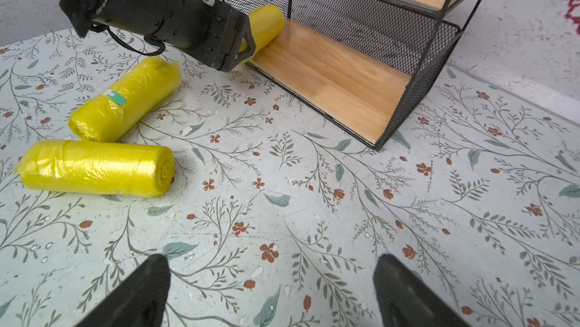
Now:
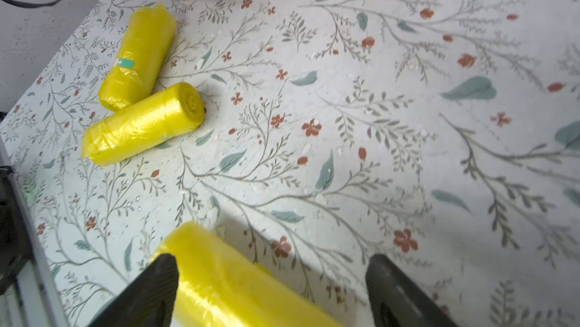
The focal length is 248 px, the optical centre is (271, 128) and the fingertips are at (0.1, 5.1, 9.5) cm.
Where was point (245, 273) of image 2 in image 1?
out of view
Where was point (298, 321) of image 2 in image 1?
out of view
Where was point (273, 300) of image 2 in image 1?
out of view
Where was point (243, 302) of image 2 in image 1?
out of view
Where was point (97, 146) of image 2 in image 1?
[40, 168]
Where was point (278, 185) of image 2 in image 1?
[216, 301]
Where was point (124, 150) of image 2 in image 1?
[67, 184]
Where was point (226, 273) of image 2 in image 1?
out of view
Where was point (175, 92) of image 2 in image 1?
[156, 156]
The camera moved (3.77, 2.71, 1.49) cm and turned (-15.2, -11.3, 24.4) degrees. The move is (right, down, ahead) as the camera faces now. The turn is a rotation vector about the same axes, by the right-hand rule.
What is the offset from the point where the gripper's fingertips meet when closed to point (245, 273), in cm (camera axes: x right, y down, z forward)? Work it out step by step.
Match in image 1: out of view, so can't triangulate
Depth: about 16.1 cm
Right of the camera: about -1.7 cm
Down from the camera: about 8.8 cm
From the fingertips = (right, down, depth) - fingertips = (-1.7, 8.8, 16.1) - (0.1, 5.1, 9.5) = (-1.8, 3.7, 6.6) cm
Between the fingers? no
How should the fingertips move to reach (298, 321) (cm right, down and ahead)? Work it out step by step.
Match in image 1: out of view, so can't triangulate
Depth: about 13.9 cm
Right of the camera: about 1.5 cm
Down from the camera: about 10.1 cm
From the fingertips = (right, down, depth) - fingertips = (1.5, 10.1, 13.9) - (0.1, 5.1, 9.5) = (1.4, 5.0, 4.4) cm
Between the fingers? no
